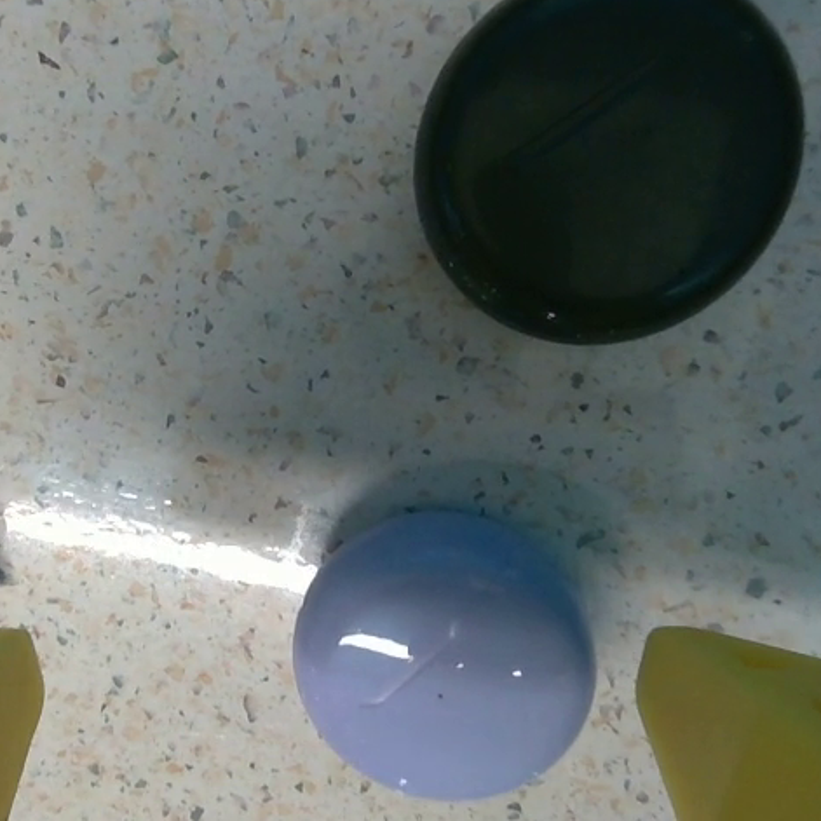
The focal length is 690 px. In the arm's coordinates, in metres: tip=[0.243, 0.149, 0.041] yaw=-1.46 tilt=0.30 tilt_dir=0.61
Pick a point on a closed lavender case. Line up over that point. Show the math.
Closed lavender case: pixel (445, 654)
Going straight down, the gripper lands at: (352, 603)
Error right in the picture ≈ 0.014 m
Error up in the picture ≈ -0.007 m
Picture right, in the arm's axes = (cos(yaw), sin(yaw)) = (cos(-1.46), sin(-1.46)) = (0.111, -0.994)
Picture up, in the arm's axes = (-sin(yaw), cos(yaw)) = (0.994, 0.111)
Move = error right × picture right + error up × picture up = 0.014 × (0.111, -0.994) + (-0.007) × (0.994, 0.111) = (-0.005, -0.015) m
Goal = tip + move = (0.243, 0.149) + (-0.005, -0.015) = (0.238, 0.134) m
Length of the move = √((-0.005)² + (-0.015)²) = 0.016 m
Lined up already (within 0.02 m)? 0.016 < 0.02, so yes
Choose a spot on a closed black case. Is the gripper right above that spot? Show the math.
Closed black case: pixel (607, 150)
Going straight down, the gripper lands at: (352, 603)
Error right in the picture ≈ 0.034 m
Error up in the picture ≈ 0.067 m
Picture right, in the arm's axes = (cos(yaw), sin(yaw)) = (cos(-1.46), sin(-1.46)) = (0.111, -0.994)
Picture up, in the arm's axes = (-sin(yaw), cos(yaw)) = (0.994, 0.111)
Move = error right × picture right + error up × picture up = 0.034 × (0.111, -0.994) + 0.067 × (0.994, 0.111) = (0.070, -0.026) m
Goal = tip + move = (0.243, 0.149) + (0.070, -0.026) = (0.313, 0.123) m
Length of the move = √(0.070² + (-0.026)²) = 0.075 m
Lined up (within 0.02 m)? 0.075 ≥ 0.02, so no
